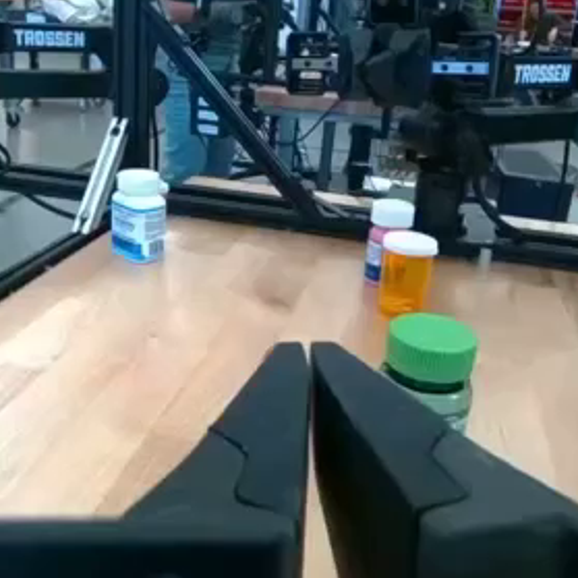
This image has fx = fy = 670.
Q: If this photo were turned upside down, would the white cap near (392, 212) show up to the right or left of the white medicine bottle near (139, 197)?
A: left
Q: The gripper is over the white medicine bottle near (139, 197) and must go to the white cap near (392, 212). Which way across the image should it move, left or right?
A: right
